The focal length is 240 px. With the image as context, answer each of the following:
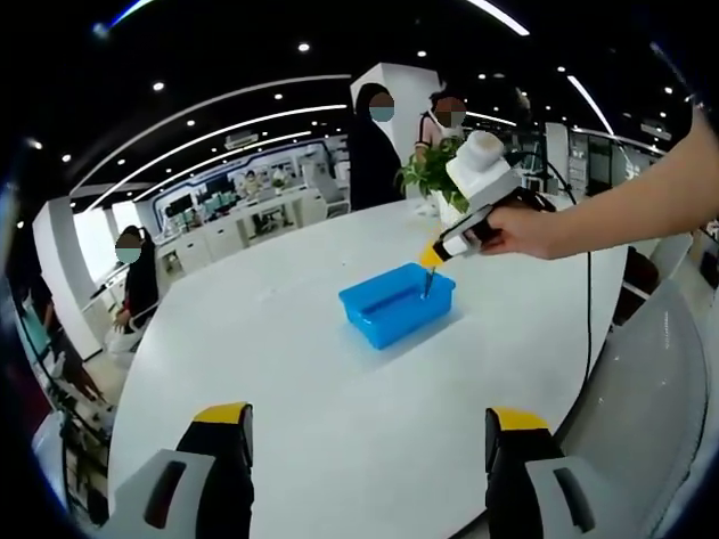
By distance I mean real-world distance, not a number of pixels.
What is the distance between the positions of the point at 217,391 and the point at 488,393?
15.97 inches

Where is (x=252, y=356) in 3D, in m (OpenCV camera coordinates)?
(-0.193, 0.150, 0.380)

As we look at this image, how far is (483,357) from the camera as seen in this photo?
289mm

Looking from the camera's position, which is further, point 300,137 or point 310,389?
point 300,137

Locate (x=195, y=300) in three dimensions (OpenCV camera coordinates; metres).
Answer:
(-0.534, 0.086, 0.647)

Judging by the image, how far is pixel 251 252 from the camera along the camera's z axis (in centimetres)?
95.6

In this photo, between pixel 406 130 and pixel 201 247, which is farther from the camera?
pixel 406 130

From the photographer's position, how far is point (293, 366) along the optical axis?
1.130ft

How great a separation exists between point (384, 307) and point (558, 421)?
0.345 m

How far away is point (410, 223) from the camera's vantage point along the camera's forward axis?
0.886 metres

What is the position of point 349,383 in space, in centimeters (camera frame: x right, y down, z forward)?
(-1.5, 15.3, 29.9)

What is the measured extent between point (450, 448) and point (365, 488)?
9.9cm

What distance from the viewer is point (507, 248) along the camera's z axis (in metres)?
0.272

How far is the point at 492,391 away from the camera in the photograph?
0.776ft

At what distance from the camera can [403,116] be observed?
2667 mm

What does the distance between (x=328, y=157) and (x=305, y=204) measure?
119.84 inches

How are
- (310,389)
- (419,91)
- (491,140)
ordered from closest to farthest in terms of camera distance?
(491,140), (310,389), (419,91)

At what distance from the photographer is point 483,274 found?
484 millimetres

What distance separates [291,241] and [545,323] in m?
0.901

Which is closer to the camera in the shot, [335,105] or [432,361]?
[432,361]

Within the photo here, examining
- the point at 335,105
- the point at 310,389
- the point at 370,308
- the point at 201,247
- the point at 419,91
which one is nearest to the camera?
the point at 310,389

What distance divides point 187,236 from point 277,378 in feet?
8.580

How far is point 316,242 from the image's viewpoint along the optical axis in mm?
878
